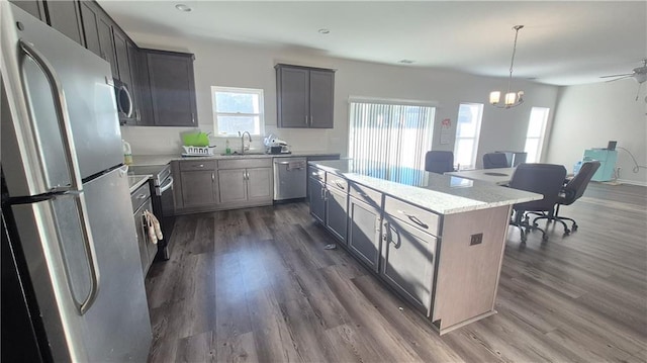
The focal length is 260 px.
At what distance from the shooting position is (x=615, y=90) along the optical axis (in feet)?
21.9

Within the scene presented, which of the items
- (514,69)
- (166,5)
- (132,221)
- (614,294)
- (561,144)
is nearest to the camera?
(132,221)

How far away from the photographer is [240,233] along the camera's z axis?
323cm

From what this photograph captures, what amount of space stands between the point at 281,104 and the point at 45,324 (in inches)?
154

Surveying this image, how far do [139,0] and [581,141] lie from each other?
409 inches

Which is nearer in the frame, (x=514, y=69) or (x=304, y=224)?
(x=304, y=224)

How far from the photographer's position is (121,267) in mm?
1175

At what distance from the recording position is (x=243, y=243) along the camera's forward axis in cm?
296

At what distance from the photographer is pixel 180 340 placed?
5.33 feet

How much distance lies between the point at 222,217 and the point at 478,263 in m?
3.21

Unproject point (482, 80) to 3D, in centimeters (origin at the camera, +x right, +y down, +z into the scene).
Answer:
(398, -252, 644)

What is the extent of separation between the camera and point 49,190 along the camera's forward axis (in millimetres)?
741

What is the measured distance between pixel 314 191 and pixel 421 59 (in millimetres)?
3353

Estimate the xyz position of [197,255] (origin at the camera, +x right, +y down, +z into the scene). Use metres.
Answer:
(-1.30, 0.76, 2.67)

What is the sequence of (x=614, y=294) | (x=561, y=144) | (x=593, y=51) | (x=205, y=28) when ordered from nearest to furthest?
(x=614, y=294), (x=205, y=28), (x=593, y=51), (x=561, y=144)

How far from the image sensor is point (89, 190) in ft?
3.07

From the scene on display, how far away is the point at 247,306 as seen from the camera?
193 centimetres

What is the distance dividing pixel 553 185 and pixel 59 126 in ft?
13.6

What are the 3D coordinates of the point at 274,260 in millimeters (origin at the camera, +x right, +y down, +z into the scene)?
(-491, 790, 2582)

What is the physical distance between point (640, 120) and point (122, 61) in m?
10.7

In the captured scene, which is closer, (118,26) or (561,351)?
(561,351)

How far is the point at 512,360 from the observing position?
1507 millimetres

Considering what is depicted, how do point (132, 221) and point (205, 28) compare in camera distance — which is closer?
point (132, 221)
